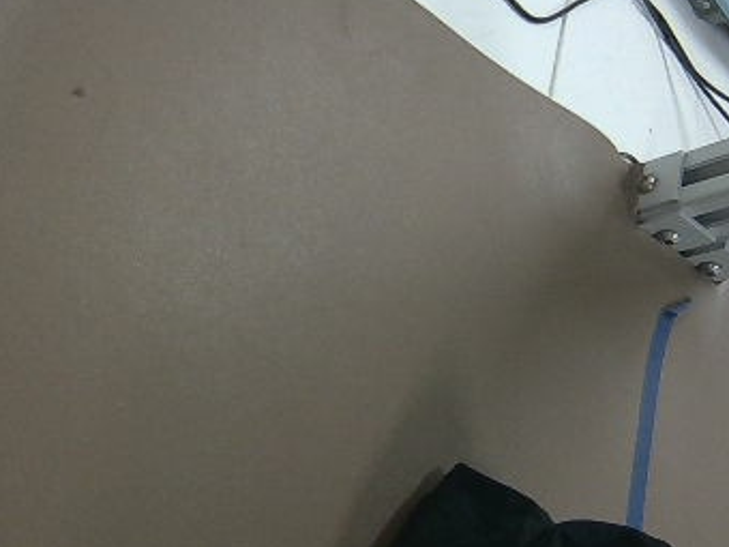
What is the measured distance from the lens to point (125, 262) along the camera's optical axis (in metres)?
0.295

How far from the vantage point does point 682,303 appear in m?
0.467

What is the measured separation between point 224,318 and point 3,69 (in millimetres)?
100

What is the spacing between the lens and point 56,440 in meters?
0.271

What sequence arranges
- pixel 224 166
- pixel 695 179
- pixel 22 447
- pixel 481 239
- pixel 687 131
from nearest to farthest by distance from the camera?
pixel 22 447 < pixel 224 166 < pixel 481 239 < pixel 695 179 < pixel 687 131

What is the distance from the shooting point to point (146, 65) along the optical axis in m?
0.314

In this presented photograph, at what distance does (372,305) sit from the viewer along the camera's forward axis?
352 mm

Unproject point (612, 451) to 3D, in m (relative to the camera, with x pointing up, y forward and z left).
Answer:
(-0.073, 0.416, -0.101)

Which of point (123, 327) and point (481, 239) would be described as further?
point (481, 239)

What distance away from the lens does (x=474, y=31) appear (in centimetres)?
58.5

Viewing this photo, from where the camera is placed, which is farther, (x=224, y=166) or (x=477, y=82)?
(x=477, y=82)

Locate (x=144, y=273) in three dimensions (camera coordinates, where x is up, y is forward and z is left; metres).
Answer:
(0.000, 0.299, 0.067)

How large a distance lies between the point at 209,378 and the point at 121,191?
0.063 metres

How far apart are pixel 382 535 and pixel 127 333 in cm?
11.1

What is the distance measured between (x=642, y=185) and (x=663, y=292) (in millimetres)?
50

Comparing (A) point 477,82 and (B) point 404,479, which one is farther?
(A) point 477,82

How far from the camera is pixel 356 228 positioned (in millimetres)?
355

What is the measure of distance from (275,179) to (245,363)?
0.065 metres

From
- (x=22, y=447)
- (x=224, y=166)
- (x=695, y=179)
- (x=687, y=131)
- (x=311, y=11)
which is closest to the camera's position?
(x=22, y=447)

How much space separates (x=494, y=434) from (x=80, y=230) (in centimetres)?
17.4

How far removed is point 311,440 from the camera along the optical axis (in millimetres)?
323

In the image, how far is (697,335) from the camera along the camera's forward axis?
0.471 m

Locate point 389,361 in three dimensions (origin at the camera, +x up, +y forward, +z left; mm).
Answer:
(-31, 351, -8)
